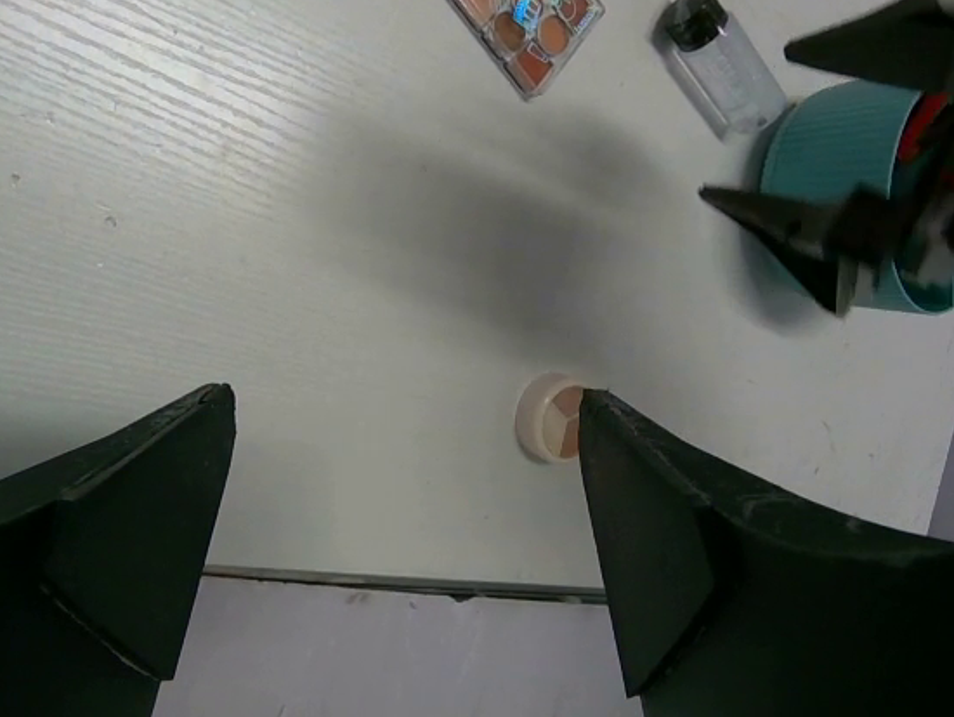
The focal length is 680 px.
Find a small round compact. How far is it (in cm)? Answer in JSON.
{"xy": [548, 419], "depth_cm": 37.0}
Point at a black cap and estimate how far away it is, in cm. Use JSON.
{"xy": [694, 19], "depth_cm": 37.3}
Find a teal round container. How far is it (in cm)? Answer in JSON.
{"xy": [831, 144], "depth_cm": 39.8}
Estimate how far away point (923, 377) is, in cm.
61.7
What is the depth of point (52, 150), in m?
0.249
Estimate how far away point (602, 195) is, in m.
0.389
